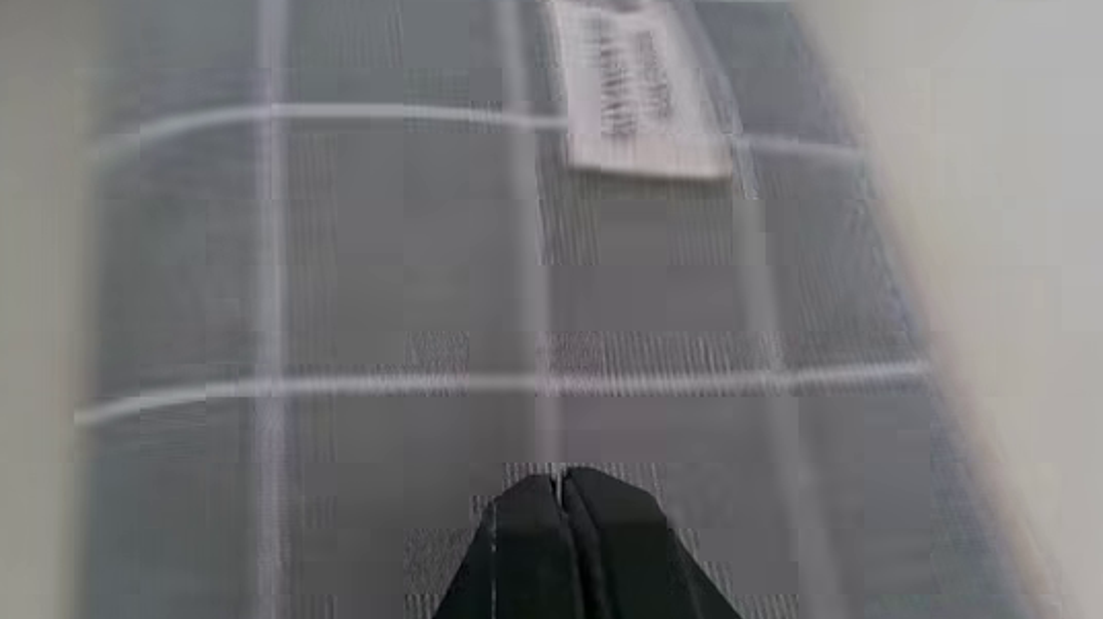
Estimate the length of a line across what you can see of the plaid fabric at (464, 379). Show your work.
Real size ~ 12.3 cm
Opposite edges: (91, 379), (931, 379)
Size in the image = 931 - 91 = 840 px
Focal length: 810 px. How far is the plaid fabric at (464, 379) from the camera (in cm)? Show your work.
Depth = focal length * real size / size in the image = 810 * 12.3 / 840 = 11.9 cm
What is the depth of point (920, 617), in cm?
10.8
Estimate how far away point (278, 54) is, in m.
0.12
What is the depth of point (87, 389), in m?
0.11
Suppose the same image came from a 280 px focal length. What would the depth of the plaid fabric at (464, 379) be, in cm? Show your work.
Depth = focal length * real size / size in the image = 280 * 12.3 / 840 = 4.1 cm
